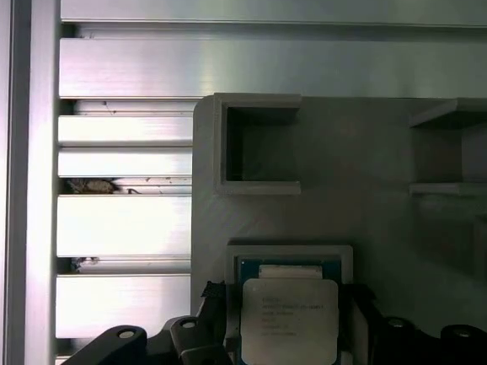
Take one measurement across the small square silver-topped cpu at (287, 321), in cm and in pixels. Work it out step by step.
Real span ~ 4.3 cm
Opposite edges: (241, 321), (338, 321)
Apparent span = 338 - 241 = 97 px
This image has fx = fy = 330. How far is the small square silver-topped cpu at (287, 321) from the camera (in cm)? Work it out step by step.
Depth = focal length * real span / apparent span = 330 * 4.3 / 97 = 14.6 cm
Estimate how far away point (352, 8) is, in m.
0.174
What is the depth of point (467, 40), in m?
0.177
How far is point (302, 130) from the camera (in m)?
0.165
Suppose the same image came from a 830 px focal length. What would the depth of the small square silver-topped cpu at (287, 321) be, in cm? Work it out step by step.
Depth = focal length * real span / apparent span = 830 * 4.3 / 97 = 36.8 cm
